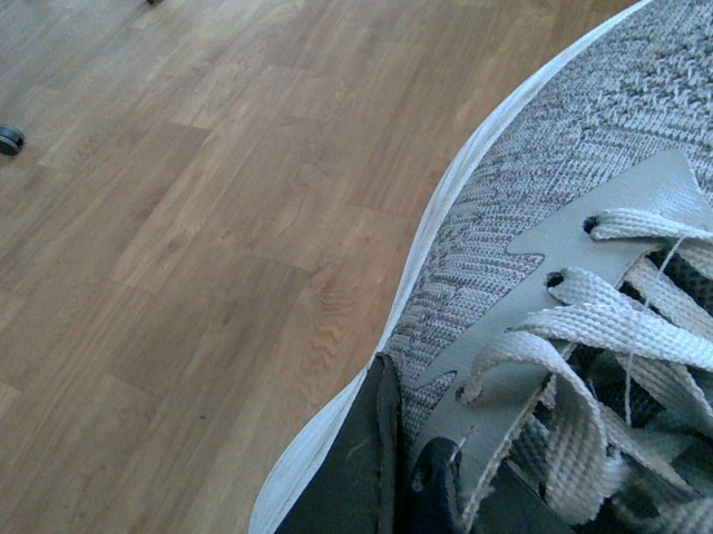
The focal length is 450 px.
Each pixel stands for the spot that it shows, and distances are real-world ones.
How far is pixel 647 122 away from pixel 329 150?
734mm

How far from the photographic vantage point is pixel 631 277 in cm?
7.3

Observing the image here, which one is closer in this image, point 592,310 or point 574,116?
point 592,310

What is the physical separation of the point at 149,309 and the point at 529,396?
719 mm

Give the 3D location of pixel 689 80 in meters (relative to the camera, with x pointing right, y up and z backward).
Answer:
(0.069, 0.040, -0.092)

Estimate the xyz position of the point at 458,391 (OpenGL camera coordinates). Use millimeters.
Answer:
(17, -20, -74)

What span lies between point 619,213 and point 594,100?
3.8 centimetres

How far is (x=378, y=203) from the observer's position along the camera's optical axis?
70.7cm

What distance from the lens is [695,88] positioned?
0.09 m

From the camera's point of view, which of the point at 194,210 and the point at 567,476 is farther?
the point at 194,210

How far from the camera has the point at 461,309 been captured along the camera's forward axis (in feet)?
0.28

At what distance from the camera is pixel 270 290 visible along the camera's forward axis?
2.166 ft

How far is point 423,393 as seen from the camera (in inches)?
3.15

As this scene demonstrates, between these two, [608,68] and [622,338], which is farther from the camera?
[608,68]

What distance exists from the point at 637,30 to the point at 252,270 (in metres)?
0.62

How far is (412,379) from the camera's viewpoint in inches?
3.31

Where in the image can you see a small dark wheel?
[9, 138]

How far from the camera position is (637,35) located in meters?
0.11
